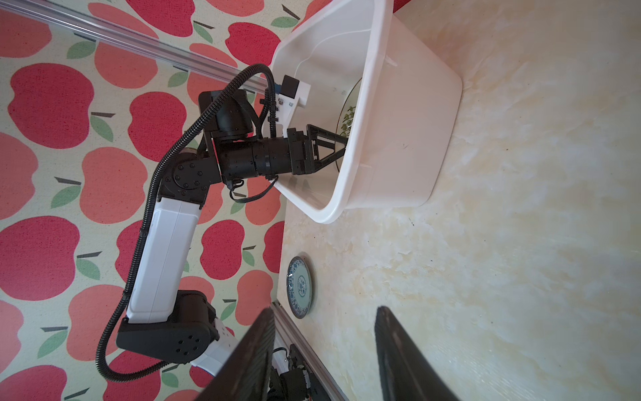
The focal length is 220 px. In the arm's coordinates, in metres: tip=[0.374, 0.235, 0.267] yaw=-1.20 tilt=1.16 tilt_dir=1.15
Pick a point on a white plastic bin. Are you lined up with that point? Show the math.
White plastic bin: at (352, 42)
Where the gripper would land if lowered vertically: (534, 278)
Offset right in the image ≈ -0.110 m
Offset up in the image ≈ 0.294 m
Image right, in the arm's axes = (cos(yaw), sin(yaw)) = (cos(-1.20), sin(-1.20)) = (0.362, -0.932)
Image up, in the arm's axes = (-sin(yaw), cos(yaw)) = (0.932, 0.362)
Move = offset right · image right + offset up · image up = -0.110 · (0.362, -0.932) + 0.294 · (0.932, 0.362) = (0.234, 0.209) m
Goal = tip + move = (0.374, 0.235) + (0.234, 0.209) = (0.608, 0.444) m
Distance to move = √(0.234² + 0.209²) = 0.314 m
Lined up (within 0.02 m)? 0.314 ≥ 0.02, so no
